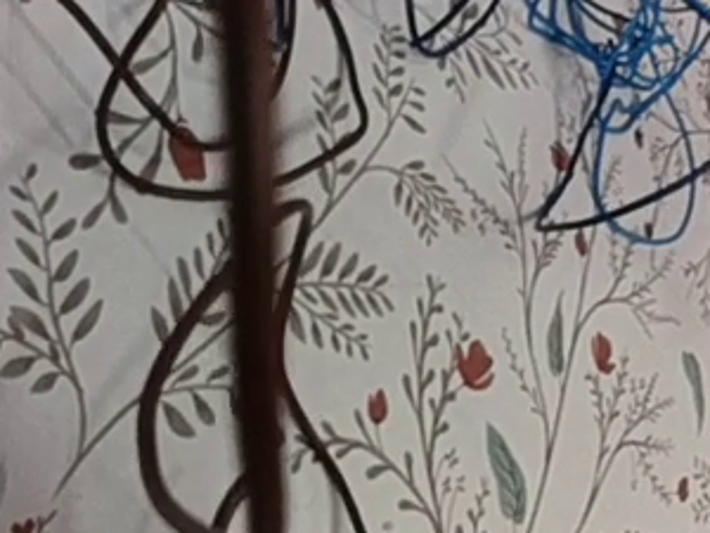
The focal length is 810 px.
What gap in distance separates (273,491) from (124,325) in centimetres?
3.8

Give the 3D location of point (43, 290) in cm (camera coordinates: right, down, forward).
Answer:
(-4.7, 0.4, 11.7)

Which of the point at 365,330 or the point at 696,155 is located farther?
the point at 696,155

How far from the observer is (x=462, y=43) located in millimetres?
209

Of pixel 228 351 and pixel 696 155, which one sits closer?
pixel 228 351

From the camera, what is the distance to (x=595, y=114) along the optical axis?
0.230 meters

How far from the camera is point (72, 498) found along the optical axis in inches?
4.36

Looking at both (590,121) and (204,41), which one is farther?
(590,121)

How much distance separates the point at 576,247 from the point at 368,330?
8.8 centimetres

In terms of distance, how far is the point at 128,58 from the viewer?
0.456 ft

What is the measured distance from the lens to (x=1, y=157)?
118mm

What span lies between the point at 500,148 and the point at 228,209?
92 mm

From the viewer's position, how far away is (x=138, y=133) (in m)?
0.136

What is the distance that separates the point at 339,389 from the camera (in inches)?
5.94

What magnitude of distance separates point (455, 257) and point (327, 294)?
1.63 inches

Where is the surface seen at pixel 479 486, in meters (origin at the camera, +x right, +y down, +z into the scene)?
(0.027, 0.047, 0.169)

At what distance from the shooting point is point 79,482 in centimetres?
11.2

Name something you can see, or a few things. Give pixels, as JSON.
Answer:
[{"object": "blue cable", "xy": [630, 27]}]
